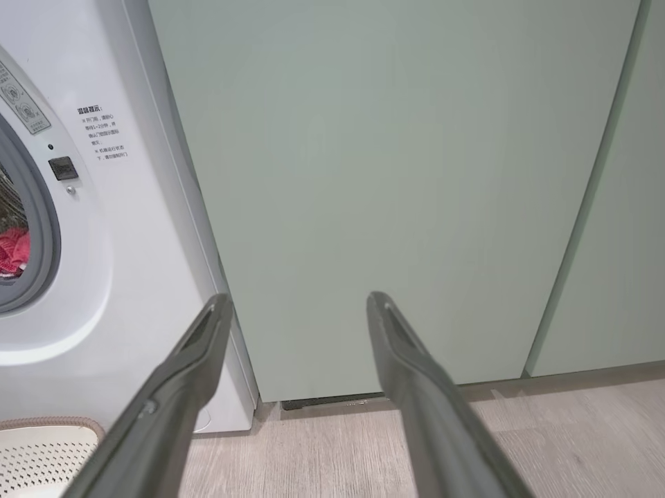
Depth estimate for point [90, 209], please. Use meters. 0.357 meters
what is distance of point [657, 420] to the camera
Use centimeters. 57.6 centimeters
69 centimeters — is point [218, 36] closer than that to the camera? Yes
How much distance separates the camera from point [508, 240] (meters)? 0.430 meters
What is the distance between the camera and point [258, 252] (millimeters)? 400 millimeters
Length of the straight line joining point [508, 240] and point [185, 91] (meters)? 0.389 meters
